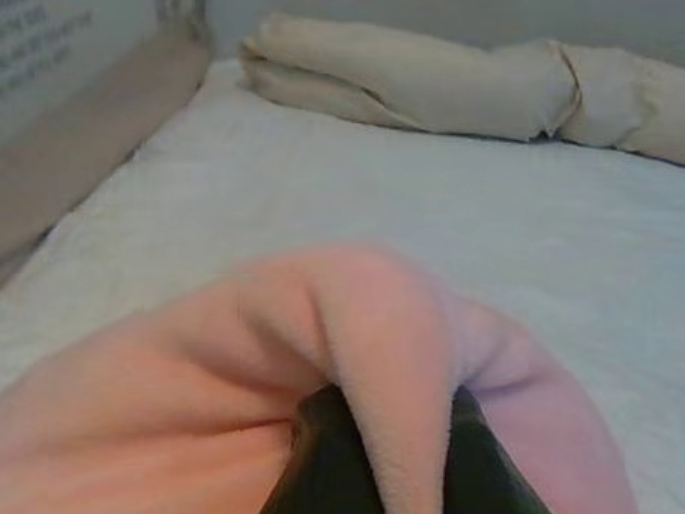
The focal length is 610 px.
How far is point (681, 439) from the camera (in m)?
0.442
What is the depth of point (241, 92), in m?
0.969
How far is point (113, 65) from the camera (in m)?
0.751
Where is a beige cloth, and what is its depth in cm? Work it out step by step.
Location: (355, 71)
Opposite edges: (510, 138), (524, 43)
Span in pixels = sqrt((524 - 510)^2 + (138 - 43)^2) = 96 px
True span ≈ 14.9 cm
Distance from the camera = focal length * true span / span in pixels = 610 * 14.9 / 96 = 94.7 cm
